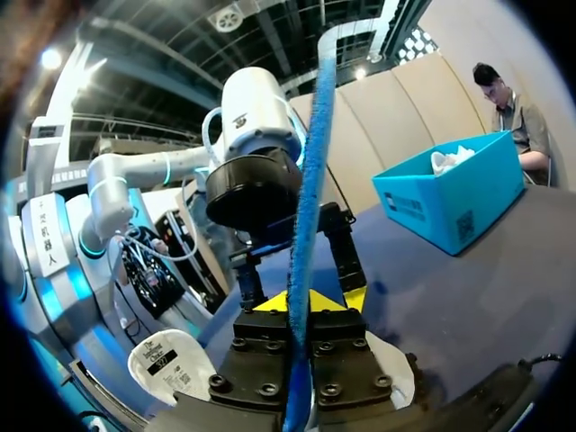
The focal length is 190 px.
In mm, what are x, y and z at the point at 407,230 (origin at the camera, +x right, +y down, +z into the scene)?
(268, 24, 424)

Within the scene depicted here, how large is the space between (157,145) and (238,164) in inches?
235.72

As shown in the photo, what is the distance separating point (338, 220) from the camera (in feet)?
0.51

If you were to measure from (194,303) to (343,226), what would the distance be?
1.63 meters

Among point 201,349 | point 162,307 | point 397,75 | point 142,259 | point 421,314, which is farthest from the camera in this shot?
point 397,75

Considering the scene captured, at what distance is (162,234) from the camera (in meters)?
2.33

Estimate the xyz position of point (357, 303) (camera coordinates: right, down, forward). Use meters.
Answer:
(0.046, 0.066, 0.138)

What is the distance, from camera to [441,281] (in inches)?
8.57

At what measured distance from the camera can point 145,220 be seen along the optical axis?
2.03m

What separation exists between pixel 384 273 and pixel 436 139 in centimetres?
235.8

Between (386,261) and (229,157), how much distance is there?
1.138ft

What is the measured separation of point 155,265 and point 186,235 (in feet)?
4.49

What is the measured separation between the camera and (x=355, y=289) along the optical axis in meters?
0.14

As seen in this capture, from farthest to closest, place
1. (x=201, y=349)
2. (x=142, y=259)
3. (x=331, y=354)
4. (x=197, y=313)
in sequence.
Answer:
(x=197, y=313), (x=142, y=259), (x=201, y=349), (x=331, y=354)

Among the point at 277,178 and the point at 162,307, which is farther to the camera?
the point at 162,307

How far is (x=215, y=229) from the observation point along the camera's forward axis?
2437 millimetres

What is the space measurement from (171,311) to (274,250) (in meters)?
1.44

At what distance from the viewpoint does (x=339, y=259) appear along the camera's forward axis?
0.15 meters

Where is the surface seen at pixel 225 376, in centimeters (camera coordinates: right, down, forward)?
(-2.7, 5.5, 4.7)

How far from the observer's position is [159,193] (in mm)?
2717

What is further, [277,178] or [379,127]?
[379,127]

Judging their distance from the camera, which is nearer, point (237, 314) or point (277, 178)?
point (277, 178)

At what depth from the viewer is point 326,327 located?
7.3 centimetres
